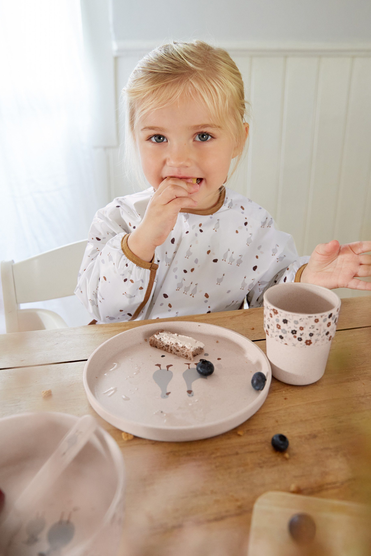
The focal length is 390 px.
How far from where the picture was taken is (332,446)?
41 cm

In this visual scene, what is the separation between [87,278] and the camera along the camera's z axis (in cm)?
89

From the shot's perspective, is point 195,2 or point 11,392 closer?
point 11,392

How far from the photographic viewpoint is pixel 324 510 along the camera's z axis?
274mm

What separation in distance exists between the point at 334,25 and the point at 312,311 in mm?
1364

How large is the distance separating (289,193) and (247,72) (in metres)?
0.51

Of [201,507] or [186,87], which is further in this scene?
[186,87]

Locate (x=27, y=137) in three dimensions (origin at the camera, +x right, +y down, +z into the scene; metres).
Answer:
(-0.59, -0.52, 1.46)

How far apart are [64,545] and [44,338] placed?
47cm

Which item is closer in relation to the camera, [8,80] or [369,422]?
[369,422]

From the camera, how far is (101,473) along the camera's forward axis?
0.27 m

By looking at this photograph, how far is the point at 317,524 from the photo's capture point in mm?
247

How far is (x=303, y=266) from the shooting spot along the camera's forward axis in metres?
0.84

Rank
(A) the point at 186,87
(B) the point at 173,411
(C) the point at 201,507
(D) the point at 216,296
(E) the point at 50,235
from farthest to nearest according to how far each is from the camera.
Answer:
(E) the point at 50,235
(D) the point at 216,296
(A) the point at 186,87
(B) the point at 173,411
(C) the point at 201,507

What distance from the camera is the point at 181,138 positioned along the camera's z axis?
794 millimetres

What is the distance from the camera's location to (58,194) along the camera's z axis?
5.13ft

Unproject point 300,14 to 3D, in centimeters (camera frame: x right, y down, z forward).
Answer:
(42, -96, 140)

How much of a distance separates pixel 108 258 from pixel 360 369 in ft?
1.73

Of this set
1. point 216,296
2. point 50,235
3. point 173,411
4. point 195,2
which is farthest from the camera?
point 50,235

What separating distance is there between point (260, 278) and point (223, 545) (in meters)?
0.76

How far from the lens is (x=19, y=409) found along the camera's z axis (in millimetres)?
479

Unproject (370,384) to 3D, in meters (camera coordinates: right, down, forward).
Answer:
(0.24, 0.14, 0.52)

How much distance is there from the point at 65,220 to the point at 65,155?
0.84ft
